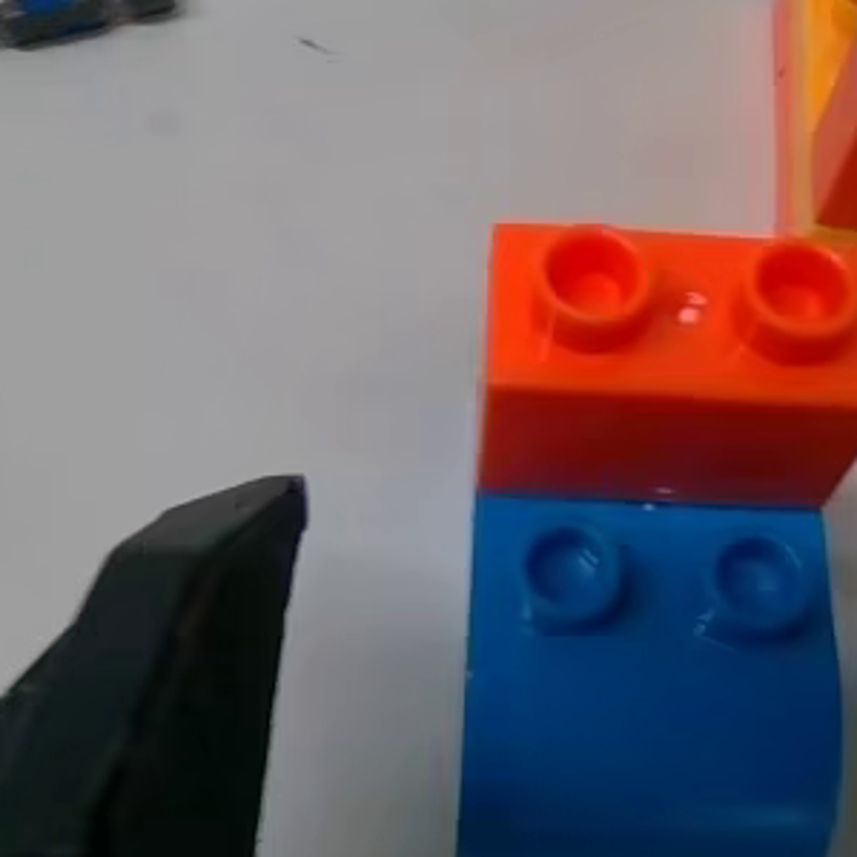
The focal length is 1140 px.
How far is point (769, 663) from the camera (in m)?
0.104
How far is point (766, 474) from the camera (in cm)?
10.8
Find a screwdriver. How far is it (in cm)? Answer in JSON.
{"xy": [81, 7], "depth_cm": 17.1}
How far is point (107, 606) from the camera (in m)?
0.073
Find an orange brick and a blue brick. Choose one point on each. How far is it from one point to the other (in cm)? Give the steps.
Orange brick: pixel (660, 365), depth ≈ 9.9 cm
Blue brick: pixel (654, 677), depth ≈ 10.3 cm
Difference across the image ≈ 2.8 cm
Depth difference = 10.3 − 9.9 = 0.4 cm
Distance = √(difference across the image² + depth difference²) = √(2.8² + 0.4²) = 2.8 cm
